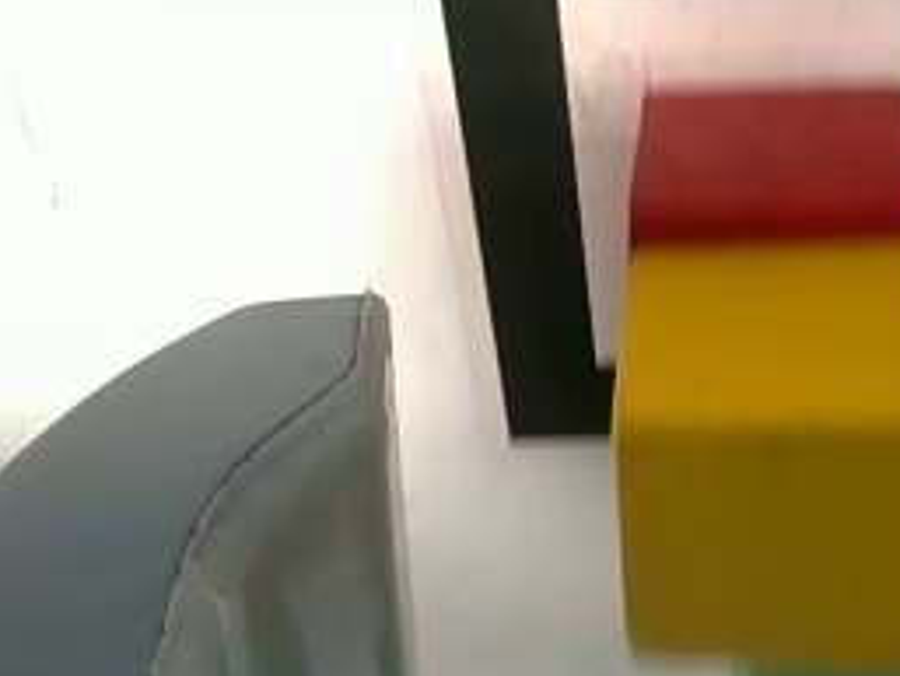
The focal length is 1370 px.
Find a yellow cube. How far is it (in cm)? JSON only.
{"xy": [793, 425], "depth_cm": 15.8}
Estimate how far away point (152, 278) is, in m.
0.26
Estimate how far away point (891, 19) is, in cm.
20.3
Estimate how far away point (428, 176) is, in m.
0.23
